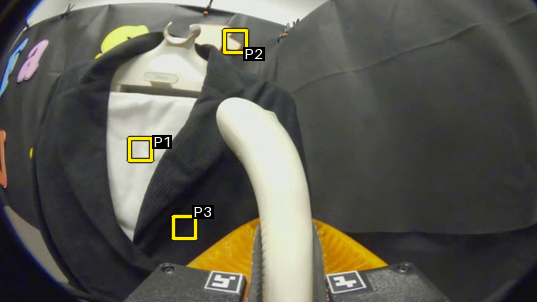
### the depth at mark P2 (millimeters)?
616 millimetres

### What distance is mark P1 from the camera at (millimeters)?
185 millimetres

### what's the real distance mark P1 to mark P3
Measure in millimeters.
103 millimetres

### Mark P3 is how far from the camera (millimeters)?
182 millimetres

